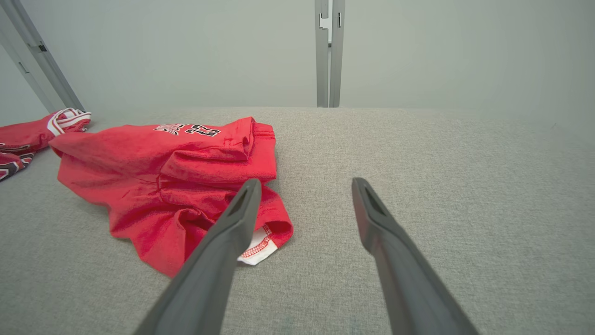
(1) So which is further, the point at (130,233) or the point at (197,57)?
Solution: The point at (197,57).
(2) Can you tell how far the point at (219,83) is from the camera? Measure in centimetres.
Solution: 77.7 centimeters.
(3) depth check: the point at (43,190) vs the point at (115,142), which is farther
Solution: The point at (43,190).
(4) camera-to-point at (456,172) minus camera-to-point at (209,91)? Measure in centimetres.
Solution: -52.4 centimeters.
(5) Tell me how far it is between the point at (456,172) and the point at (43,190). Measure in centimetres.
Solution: 54.6 centimeters.
